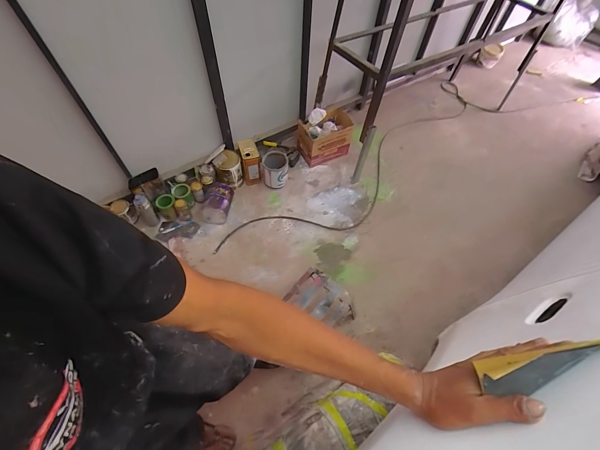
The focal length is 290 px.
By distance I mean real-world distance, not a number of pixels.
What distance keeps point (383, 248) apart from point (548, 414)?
1.476 m

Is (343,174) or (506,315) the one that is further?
(343,174)

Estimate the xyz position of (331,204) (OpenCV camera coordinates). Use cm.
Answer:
(21.0, -13.4, 192.3)

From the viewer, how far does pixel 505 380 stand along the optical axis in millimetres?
326

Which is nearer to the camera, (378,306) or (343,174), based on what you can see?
(378,306)

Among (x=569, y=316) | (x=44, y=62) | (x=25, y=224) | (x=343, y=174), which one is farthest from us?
(x=343, y=174)

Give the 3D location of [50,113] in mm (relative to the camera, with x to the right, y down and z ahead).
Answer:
(-976, -437, 1135)

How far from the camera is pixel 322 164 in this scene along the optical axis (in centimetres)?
206.7

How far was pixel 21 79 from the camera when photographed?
1034 mm

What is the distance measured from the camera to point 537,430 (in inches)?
11.21

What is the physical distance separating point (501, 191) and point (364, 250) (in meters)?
1.175

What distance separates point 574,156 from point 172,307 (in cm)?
282.7

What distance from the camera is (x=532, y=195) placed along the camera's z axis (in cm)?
210.2

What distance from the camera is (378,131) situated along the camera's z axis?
2050 mm

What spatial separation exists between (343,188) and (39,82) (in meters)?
1.574

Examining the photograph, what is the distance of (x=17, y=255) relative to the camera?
0.602ft

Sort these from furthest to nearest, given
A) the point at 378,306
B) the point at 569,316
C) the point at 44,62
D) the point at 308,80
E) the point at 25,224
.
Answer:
the point at 308,80 → the point at 378,306 → the point at 44,62 → the point at 569,316 → the point at 25,224

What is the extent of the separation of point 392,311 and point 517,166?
1474 mm

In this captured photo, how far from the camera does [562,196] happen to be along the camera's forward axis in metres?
2.086

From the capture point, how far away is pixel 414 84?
7.983 ft

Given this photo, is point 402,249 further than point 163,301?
Yes

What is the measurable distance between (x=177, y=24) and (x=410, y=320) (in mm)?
1626

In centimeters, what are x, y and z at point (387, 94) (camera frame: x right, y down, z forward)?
(70.5, -105.0, 233.4)
